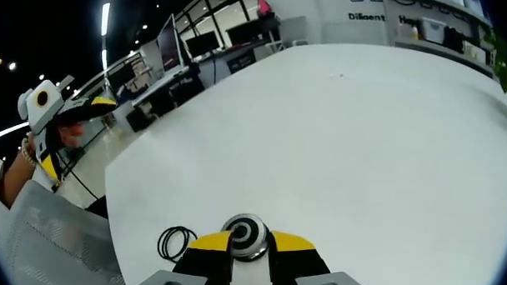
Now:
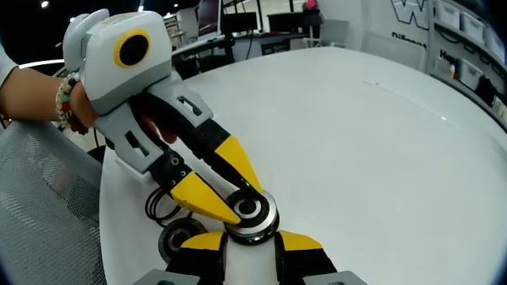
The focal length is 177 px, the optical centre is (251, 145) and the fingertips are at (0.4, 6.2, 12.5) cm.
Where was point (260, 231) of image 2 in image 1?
[253, 250]
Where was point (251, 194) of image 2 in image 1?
[242, 219]
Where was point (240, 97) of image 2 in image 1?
[217, 125]
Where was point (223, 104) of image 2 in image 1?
[203, 136]
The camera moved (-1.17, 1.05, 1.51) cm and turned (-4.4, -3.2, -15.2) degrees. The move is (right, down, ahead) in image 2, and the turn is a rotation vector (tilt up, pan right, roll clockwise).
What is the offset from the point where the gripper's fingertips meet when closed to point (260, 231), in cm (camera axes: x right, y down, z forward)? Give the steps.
Match in image 1: (253, 250)
Lens distortion: too large to triangulate
Depth ≈ 11.1 cm
Right of the camera ≈ 0.6 cm
Down from the camera ≈ 5.9 cm
From the fingertips = (right, down, depth) − fingertips = (0.6, 5.9, 11.1) − (0.4, 6.2, 12.5) = (0.2, -0.3, -1.4) cm
Would the fingertips close on that exact spot? yes
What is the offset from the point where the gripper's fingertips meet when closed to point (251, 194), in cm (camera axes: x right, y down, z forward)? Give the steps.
Match in image 1: (242, 219)
Lens distortion: too large to triangulate
Depth ≈ 13.1 cm
Right of the camera = (x − centre x) × depth / focal length = (251 − 251) × 13.1 / 177 = 0.0 cm
Down from the camera = (y − centre y) × depth / focal length = (194 − 145) × 13.1 / 177 = 3.6 cm
From the fingertips = (right, down, depth) − fingertips = (0.0, 3.6, 13.1) − (0.4, 6.2, 12.5) = (-0.4, -2.6, 0.6) cm
Would the fingertips close on that exact spot? no
